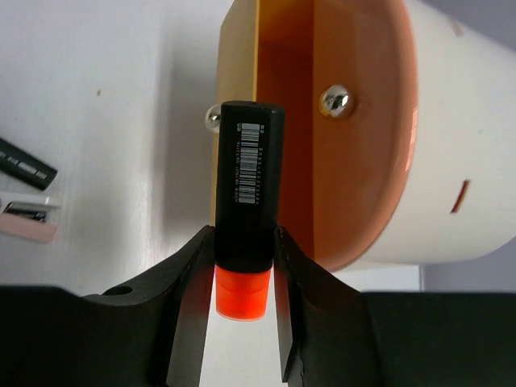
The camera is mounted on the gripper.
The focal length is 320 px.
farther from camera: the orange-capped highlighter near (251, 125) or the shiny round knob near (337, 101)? The shiny round knob.
